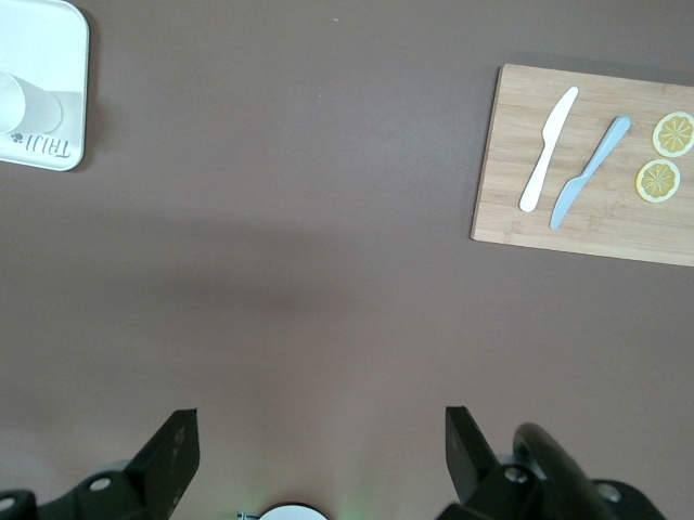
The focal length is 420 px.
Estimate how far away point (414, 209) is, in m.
0.60
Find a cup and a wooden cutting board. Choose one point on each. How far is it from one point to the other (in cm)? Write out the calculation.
Cup: pixel (29, 111), depth ≈ 52.3 cm
Wooden cutting board: pixel (608, 222), depth ≈ 59.4 cm
Gap in the image plane ≈ 78.4 cm
Depth gap = 59.4 - 52.3 = 7.1 cm
Distance = √(gap in the image plane² + depth gap²) = √(78.4² + 7.1²) = 78.7 cm
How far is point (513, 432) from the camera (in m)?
0.67
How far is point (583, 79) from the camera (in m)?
0.56
